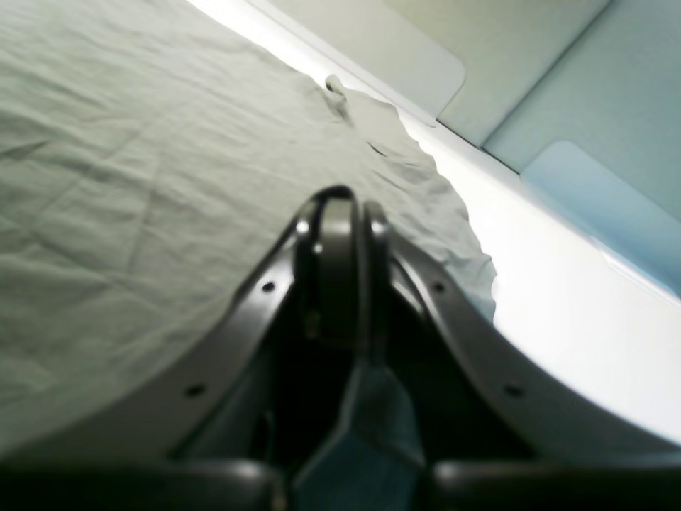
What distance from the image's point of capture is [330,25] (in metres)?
0.660

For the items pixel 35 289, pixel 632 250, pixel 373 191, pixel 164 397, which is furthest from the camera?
pixel 632 250

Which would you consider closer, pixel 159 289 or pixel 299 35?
pixel 159 289

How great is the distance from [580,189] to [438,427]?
0.860 meters

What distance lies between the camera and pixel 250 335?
7.2 cm

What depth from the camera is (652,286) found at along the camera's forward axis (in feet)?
2.468

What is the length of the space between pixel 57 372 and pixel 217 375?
0.140m

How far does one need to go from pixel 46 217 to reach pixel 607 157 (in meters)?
0.865

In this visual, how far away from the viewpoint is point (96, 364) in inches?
6.73

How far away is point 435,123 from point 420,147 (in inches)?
7.60

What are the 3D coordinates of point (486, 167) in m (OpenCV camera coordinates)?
(0.267, -0.160, 0.702)

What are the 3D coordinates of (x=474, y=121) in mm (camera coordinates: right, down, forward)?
(255, -255, 735)

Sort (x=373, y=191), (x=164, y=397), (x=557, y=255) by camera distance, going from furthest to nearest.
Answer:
1. (x=557, y=255)
2. (x=373, y=191)
3. (x=164, y=397)

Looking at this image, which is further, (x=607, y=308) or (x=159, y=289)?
(x=607, y=308)

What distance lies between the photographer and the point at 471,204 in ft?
1.761

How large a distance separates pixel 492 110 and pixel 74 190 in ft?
2.295

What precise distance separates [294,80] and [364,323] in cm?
46.0

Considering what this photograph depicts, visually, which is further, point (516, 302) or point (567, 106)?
point (567, 106)

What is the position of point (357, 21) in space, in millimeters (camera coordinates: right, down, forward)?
(30, -393, 651)

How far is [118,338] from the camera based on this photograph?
183mm

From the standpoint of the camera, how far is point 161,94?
1.062 ft

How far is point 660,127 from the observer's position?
68.5 cm

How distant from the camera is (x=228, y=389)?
0.061 m
